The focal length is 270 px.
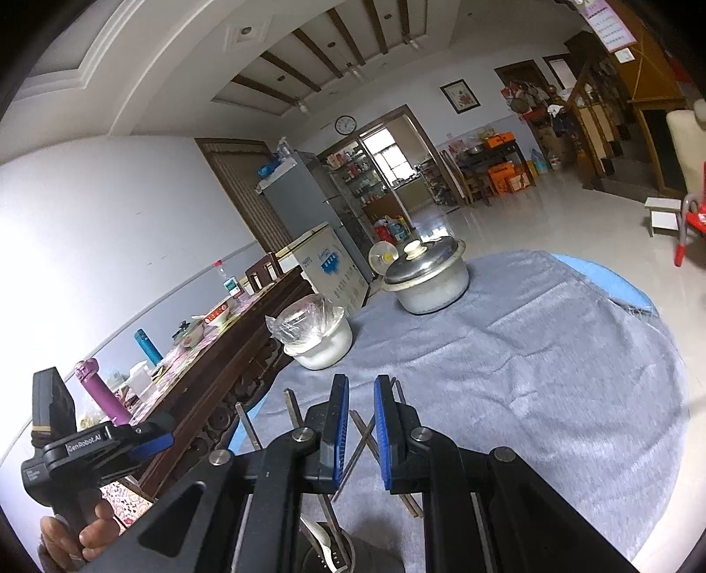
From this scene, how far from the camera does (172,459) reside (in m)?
0.41

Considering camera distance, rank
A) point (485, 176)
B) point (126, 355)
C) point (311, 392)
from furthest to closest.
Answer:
1. point (485, 176)
2. point (126, 355)
3. point (311, 392)

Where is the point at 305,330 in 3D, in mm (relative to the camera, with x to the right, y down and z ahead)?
(-116, 42, 598)

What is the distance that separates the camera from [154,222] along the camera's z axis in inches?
59.52

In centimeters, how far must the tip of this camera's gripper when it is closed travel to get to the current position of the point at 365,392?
36.6

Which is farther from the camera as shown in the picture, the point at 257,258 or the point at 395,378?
the point at 257,258

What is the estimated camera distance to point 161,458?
1.265 ft

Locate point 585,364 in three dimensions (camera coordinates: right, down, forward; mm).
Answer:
(286, 66, 247)

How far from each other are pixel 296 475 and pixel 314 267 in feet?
6.67

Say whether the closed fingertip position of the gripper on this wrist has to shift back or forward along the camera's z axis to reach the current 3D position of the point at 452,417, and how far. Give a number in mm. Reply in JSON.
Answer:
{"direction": "forward", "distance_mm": 194}

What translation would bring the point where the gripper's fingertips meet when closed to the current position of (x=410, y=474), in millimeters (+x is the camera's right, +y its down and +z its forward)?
(14, 10, -62)

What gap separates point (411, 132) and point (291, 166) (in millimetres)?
2502

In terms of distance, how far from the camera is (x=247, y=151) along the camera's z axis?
2982 mm

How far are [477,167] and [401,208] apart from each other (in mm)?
1494

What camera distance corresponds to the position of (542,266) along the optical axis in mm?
471

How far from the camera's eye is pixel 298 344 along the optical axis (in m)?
0.61

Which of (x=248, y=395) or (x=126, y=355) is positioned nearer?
(x=248, y=395)

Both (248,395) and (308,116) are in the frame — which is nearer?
(248,395)

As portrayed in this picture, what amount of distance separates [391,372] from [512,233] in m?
2.30

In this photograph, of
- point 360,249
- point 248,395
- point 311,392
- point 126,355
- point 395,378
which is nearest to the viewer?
point 395,378

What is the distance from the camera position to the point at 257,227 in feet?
8.64

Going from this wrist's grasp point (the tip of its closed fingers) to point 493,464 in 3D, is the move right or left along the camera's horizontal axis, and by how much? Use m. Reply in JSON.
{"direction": "right", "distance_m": 0.038}

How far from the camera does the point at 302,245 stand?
6.544 ft

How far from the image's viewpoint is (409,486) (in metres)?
0.07

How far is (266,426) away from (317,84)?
13.632 feet

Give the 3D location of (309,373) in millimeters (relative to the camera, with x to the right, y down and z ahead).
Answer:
(-122, 158, 665)

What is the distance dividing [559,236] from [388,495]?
7.124 feet
